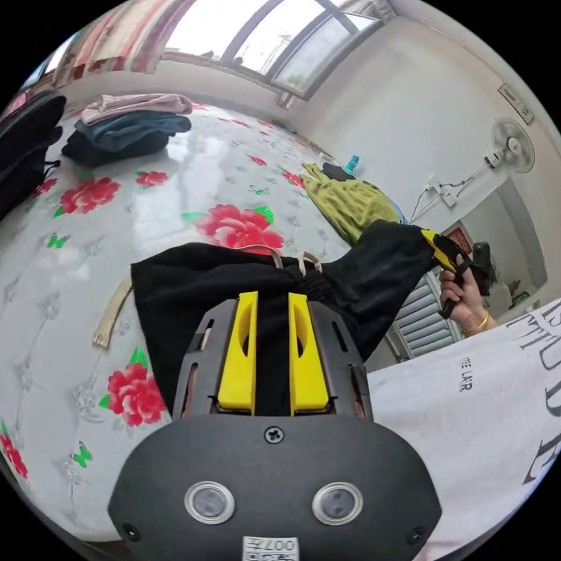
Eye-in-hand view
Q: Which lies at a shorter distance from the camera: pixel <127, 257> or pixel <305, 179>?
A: pixel <127, 257>
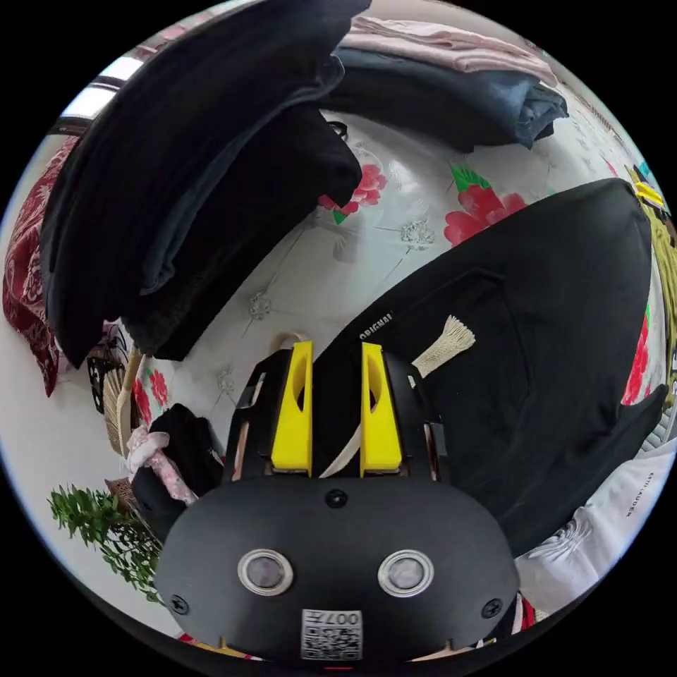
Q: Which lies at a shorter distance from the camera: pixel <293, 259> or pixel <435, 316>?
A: pixel <435, 316>
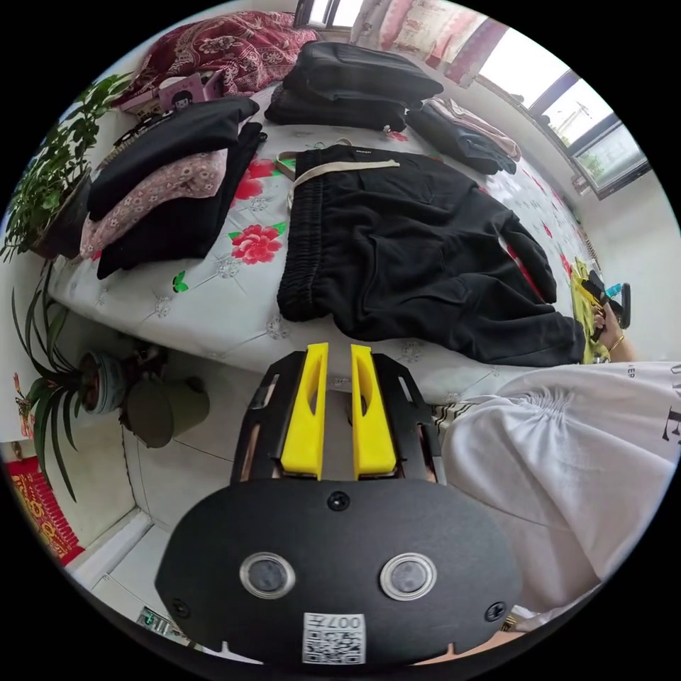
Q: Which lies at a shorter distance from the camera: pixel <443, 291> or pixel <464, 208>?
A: pixel <443, 291>
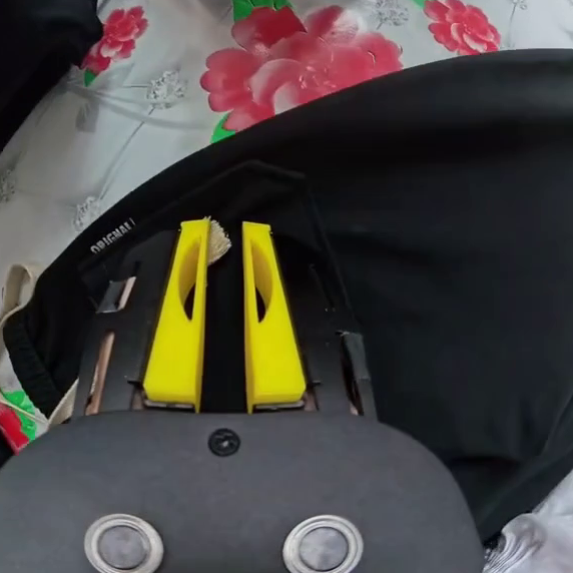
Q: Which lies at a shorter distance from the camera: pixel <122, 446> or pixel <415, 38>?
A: pixel <122, 446>
